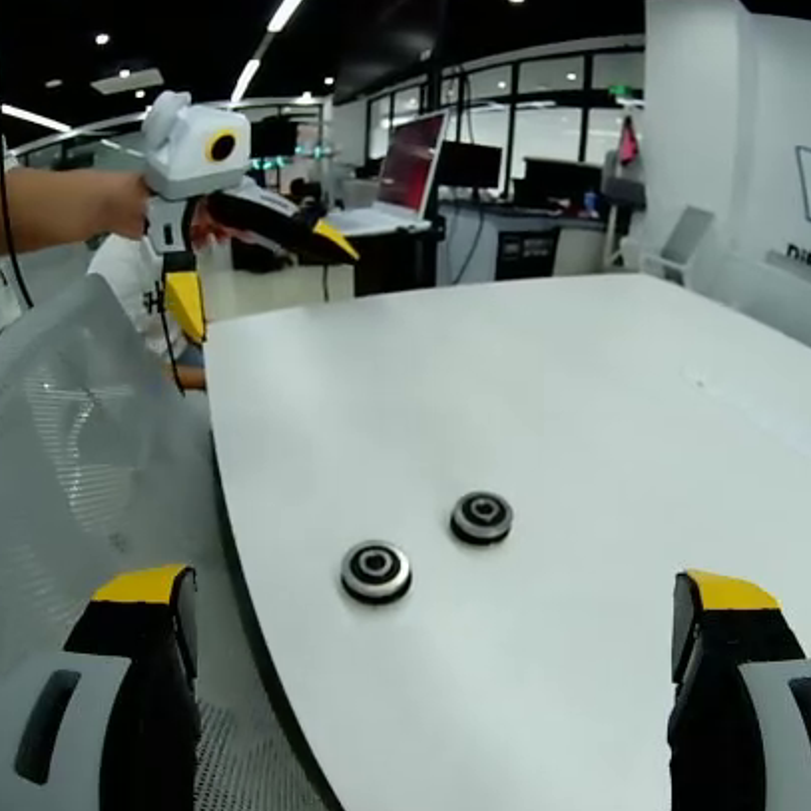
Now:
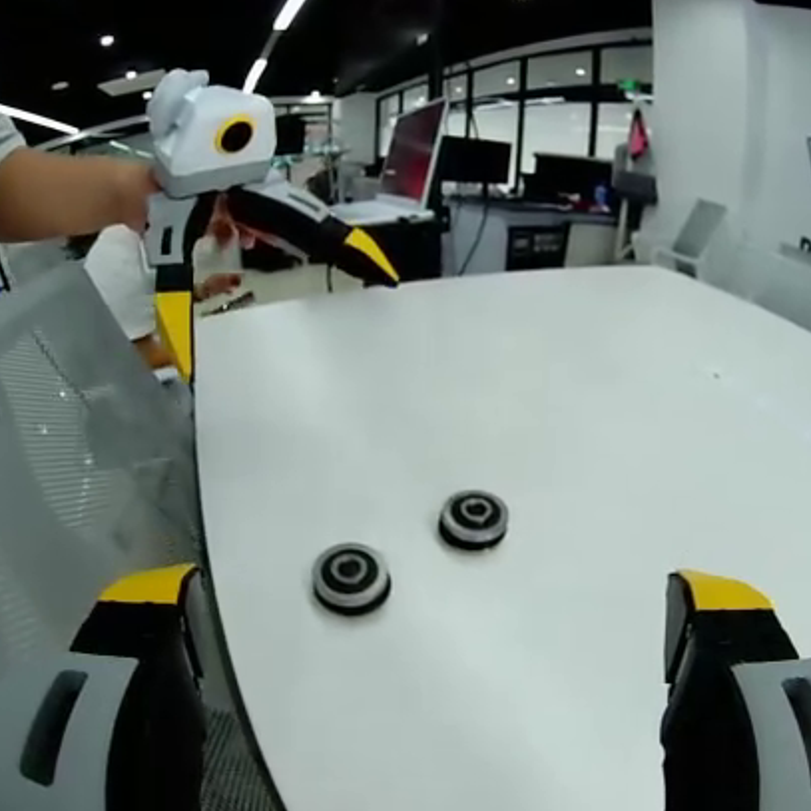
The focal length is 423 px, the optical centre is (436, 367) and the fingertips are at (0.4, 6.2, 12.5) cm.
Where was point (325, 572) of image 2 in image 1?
[354, 565]
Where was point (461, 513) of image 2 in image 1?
[471, 511]
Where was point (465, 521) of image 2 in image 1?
[474, 518]
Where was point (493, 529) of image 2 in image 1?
[499, 526]
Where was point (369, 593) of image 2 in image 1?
[393, 584]
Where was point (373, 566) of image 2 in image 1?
[396, 561]
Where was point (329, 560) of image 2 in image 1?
[357, 555]
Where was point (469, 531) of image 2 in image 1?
[478, 527]
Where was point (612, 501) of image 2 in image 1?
[605, 502]
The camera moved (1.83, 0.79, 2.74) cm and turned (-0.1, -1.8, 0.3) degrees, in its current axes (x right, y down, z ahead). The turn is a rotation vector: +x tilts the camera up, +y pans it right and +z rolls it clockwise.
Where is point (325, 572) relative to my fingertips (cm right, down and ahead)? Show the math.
Same point in image 1: (354, 565)
Lens distortion: too large to triangulate
Depth by eye ≈ 20.4 cm
Right of the camera ≈ -6.0 cm
Down from the camera ≈ 11.1 cm
From the fingertips = (right, down, depth) - fingertips = (-6.0, 11.1, 20.4) - (0.4, 6.2, 12.5) = (-6.4, 4.9, 7.9) cm
Would the fingertips close on that exact spot? no
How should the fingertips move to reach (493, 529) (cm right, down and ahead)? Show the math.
Same point in image 1: (499, 526)
Lens distortion: too large to triangulate
Depth by eye ≈ 24.1 cm
Right of the camera ≈ 3.4 cm
Down from the camera ≈ 9.7 cm
From the fingertips = (right, down, depth) - fingertips = (3.4, 9.7, 24.1) - (0.4, 6.2, 12.5) = (3.0, 3.5, 11.6) cm
Would the fingertips close on that exact spot? no
